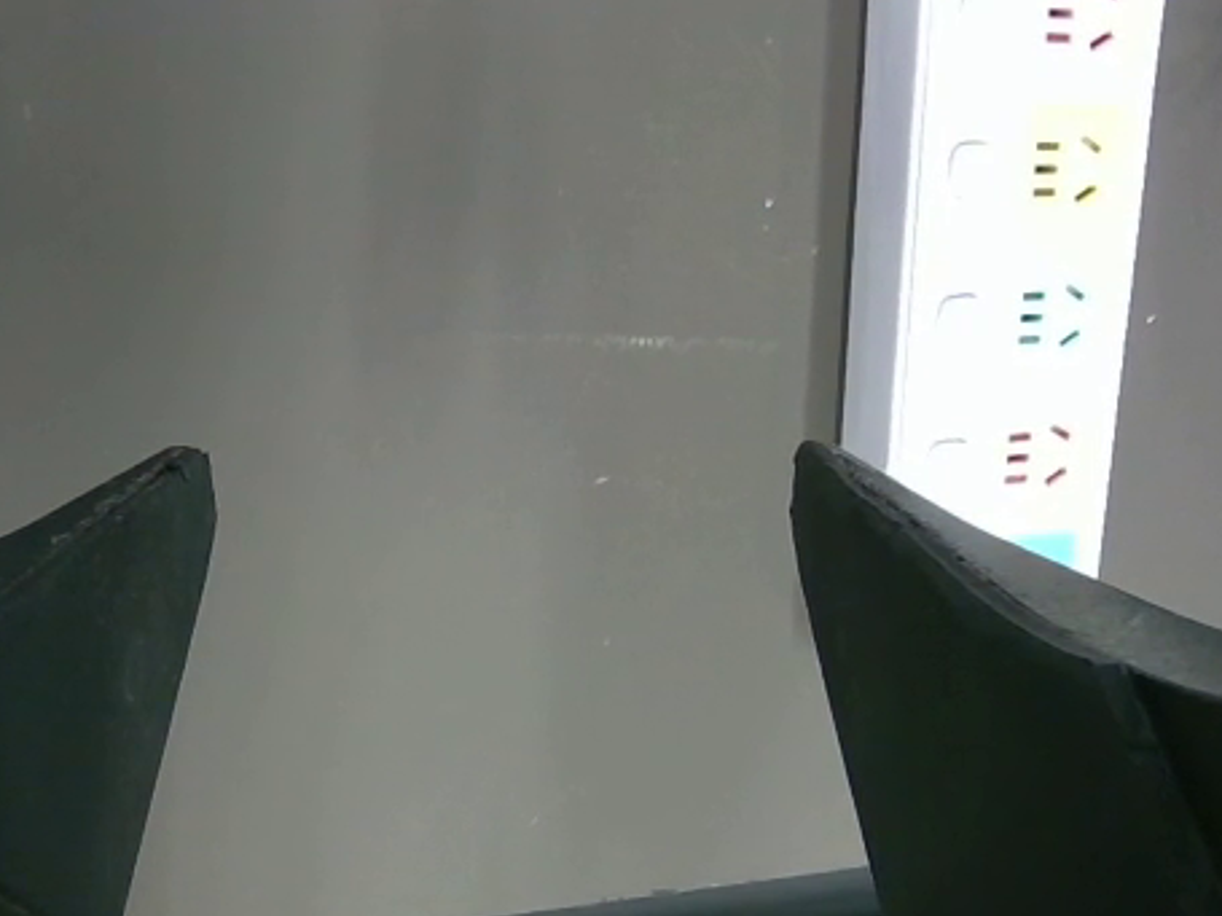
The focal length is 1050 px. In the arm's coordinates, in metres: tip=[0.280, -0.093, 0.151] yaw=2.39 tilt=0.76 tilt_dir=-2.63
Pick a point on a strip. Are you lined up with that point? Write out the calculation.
Strip: at (1003, 205)
Where the gripper would land if lowered vertically: (365, 338)
Offset right in the picture ≈ 0.171 m
Offset up in the picture ≈ 0.034 m
Picture right, in the arm's axes = (cos(yaw), sin(yaw)) = (cos(2.39), sin(2.39)) = (-0.731, 0.683)
Picture up, in the arm's axes = (-sin(yaw), cos(yaw)) = (-0.683, -0.731)
Move = offset right × picture right + offset up × picture up = 0.171 × (-0.731, 0.683) + 0.034 × (-0.683, -0.731) = (-0.148, 0.092) m
New position = tip + move = (0.280, -0.093) + (-0.148, 0.092) = (0.132, -0.001) m
Distance to move = √((-0.148)² + 0.092²) = 0.174 m
Lined up (within 0.02 m)? 0.174 ≥ 0.02, so no
